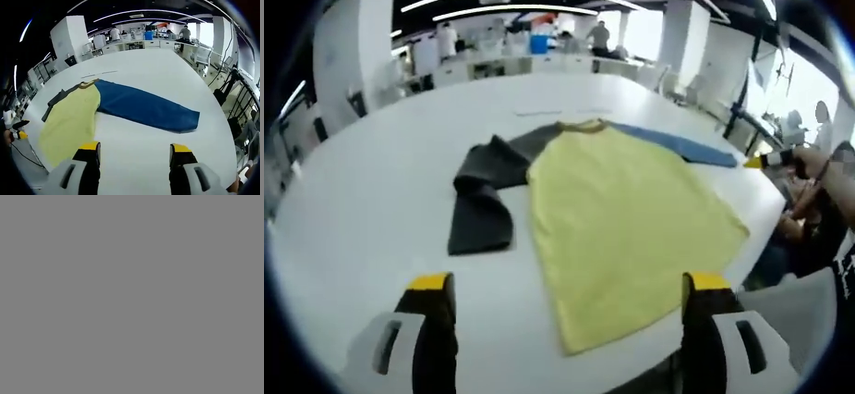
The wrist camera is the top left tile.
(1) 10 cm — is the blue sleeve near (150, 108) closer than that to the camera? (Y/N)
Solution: N.
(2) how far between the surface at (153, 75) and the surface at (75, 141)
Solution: The distance separating the surface at (153, 75) and the surface at (75, 141) is roughly 392 mm.
